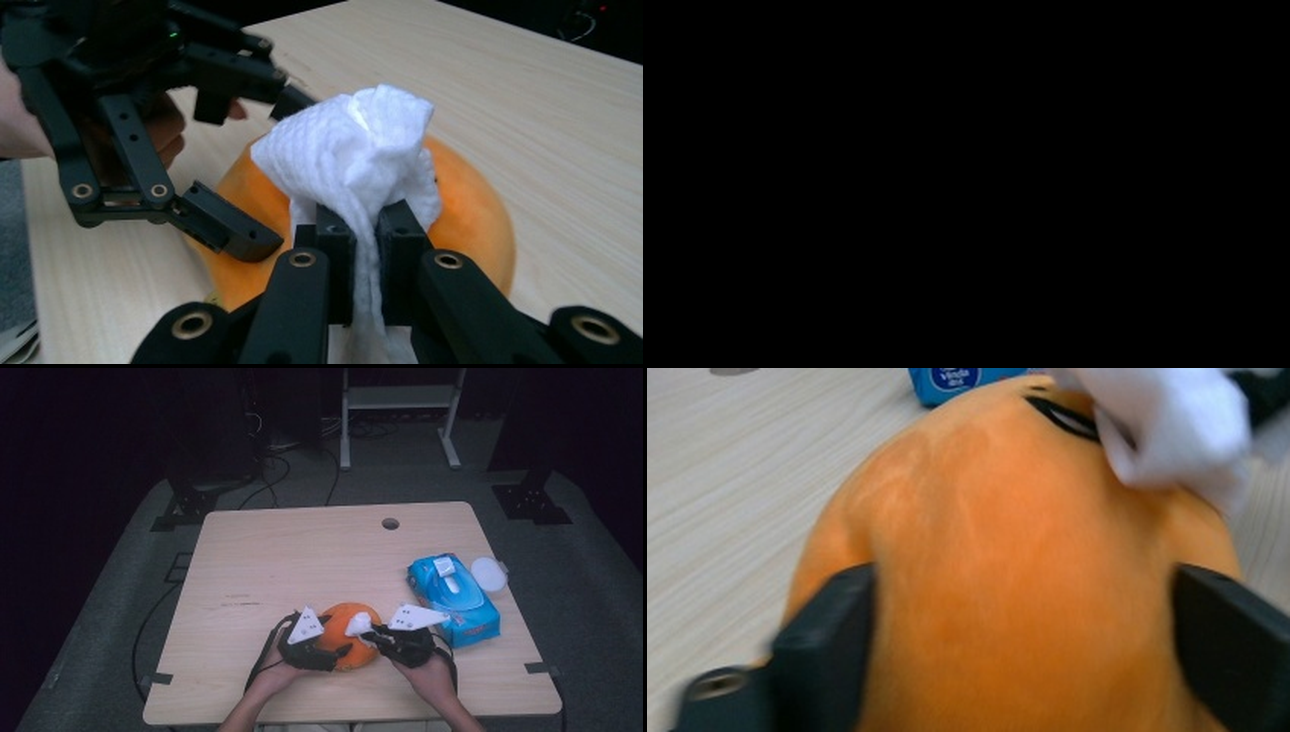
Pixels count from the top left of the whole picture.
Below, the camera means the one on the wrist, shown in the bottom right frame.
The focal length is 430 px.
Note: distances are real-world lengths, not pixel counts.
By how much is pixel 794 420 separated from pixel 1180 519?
0.299 meters

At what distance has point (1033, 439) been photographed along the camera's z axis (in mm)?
90

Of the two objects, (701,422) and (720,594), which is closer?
(720,594)

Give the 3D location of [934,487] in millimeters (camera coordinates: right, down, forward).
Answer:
(-7, -13, 89)

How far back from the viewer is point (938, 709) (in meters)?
0.079

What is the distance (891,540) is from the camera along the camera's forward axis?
88mm

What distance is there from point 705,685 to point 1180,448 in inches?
3.28

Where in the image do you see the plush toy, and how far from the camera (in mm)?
(1004, 599), 80 mm

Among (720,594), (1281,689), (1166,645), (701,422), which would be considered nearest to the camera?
(1281,689)

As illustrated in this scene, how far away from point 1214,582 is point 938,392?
26.1 centimetres

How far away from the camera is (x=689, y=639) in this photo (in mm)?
185

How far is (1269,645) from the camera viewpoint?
0.064 m

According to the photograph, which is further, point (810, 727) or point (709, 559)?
point (709, 559)

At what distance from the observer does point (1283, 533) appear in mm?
210

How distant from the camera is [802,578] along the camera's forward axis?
93 millimetres

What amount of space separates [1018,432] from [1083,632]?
0.043 metres

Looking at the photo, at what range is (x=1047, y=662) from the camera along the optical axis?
7.8 cm

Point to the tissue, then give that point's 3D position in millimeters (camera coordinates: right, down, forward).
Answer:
(1172, 404), at (33, -24, 69)

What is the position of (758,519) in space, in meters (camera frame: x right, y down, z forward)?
(-0.114, -0.017, 0.240)
